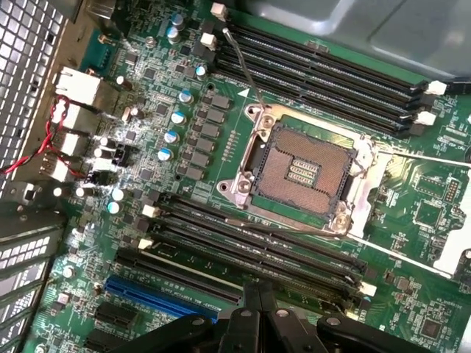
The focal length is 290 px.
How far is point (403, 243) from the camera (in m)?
0.199
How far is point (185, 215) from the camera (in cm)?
19.8
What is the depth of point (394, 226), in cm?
20.0
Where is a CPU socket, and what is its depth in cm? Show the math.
Position in the image: (316, 176)
Edges: (244, 153), (367, 197)
Size in the image = sqrt((367 - 244)^2 + (197 - 153)^2) = 131 px
Physical size: about 8.6 cm
Depth = focal length * physical size / size in the image = 290 * 8.6 / 131 = 19.0 cm
